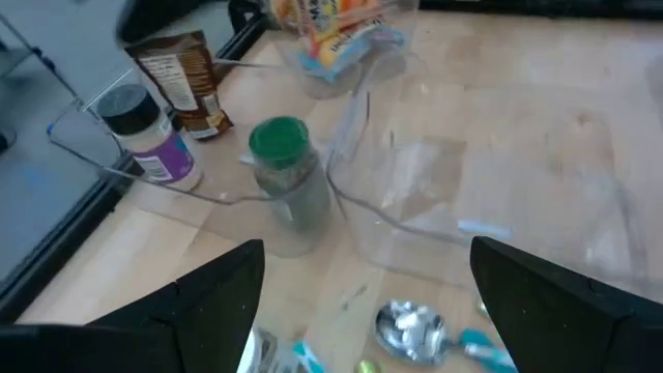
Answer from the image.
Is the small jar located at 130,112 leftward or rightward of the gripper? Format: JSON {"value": "left"}
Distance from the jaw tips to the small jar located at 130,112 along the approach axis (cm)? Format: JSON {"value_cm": 19.0}
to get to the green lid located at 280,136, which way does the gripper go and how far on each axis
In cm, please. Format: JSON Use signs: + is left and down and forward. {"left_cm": 4.9, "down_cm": -0.9, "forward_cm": 14.4}
